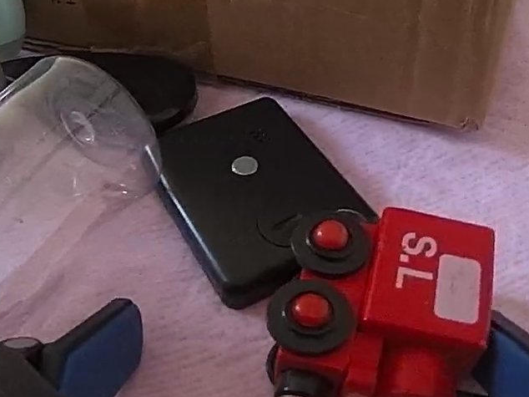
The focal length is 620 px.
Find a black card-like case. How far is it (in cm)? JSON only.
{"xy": [262, 206], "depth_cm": 17.8}
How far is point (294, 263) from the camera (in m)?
0.17
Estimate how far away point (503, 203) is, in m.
0.19
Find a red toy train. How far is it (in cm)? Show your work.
Location: (395, 323)
Edge pixels: (267, 311), (491, 323)
Span in pixels = sqrt((491 - 267)^2 + (323 - 311)^2) = 224 px
Real span ≈ 4.9 cm
Depth = focal length * real span / span in pixels = 620 * 4.9 / 224 = 13.6 cm
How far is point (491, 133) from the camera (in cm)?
21.4
